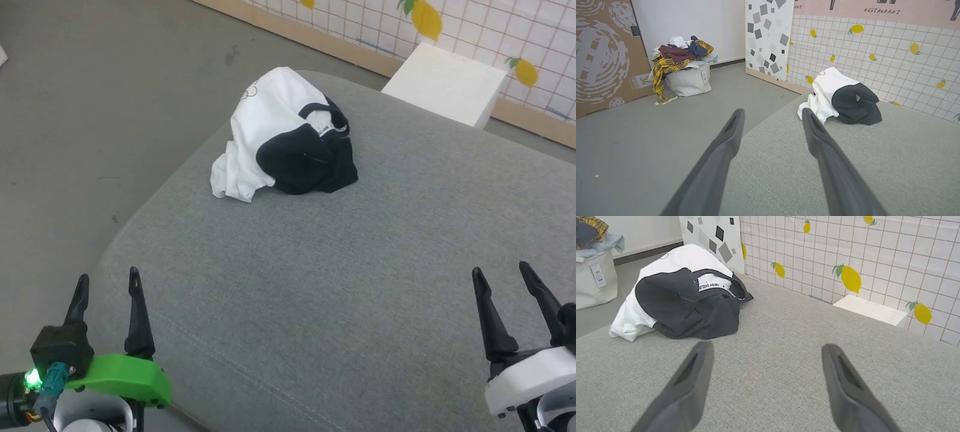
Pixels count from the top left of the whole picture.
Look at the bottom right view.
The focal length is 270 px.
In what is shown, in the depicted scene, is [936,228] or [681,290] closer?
[681,290]

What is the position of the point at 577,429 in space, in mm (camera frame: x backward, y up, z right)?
(-288, -114, -206)

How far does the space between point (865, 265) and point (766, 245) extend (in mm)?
449

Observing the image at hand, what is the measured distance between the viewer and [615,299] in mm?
1391

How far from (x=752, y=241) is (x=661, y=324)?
929 millimetres

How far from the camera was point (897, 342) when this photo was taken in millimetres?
392

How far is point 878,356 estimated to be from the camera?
362 millimetres

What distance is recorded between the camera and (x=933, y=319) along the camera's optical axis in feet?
2.815

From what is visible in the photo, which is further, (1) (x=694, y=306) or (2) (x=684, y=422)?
(1) (x=694, y=306)

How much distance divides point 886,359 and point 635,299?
362 millimetres

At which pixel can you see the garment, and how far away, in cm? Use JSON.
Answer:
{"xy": [679, 292], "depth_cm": 37.6}

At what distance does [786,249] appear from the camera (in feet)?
3.726

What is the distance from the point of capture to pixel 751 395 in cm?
30.5

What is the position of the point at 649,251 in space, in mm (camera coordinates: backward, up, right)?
(-1917, 515, -834)

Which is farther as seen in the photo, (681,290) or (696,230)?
(696,230)

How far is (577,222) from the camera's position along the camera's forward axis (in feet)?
3.890

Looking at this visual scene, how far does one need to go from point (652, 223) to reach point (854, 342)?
1870 mm

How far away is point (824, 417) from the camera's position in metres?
0.278
